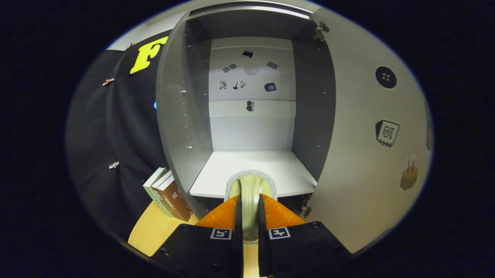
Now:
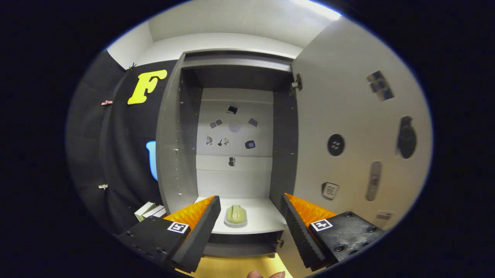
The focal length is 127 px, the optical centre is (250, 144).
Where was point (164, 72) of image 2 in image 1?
[167, 37]
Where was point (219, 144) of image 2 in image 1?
[235, 88]
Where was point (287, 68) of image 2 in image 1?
[307, 17]
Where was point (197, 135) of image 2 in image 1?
[209, 81]
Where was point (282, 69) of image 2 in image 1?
[302, 17]
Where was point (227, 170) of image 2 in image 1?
[245, 116]
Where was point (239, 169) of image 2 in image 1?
[258, 115]
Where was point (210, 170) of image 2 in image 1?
[226, 118]
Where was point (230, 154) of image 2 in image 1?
[247, 97]
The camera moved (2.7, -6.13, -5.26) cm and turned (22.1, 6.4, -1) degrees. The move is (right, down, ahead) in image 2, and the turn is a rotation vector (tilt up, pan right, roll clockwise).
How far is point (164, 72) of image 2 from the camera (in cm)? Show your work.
Same point in image 1: (167, 37)
Lens distortion: too large to triangulate
Estimated depth ~ 57.5 cm
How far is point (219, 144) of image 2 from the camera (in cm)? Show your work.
Same point in image 1: (235, 88)
Lens distortion: too large to triangulate
Estimated depth ~ 54.5 cm
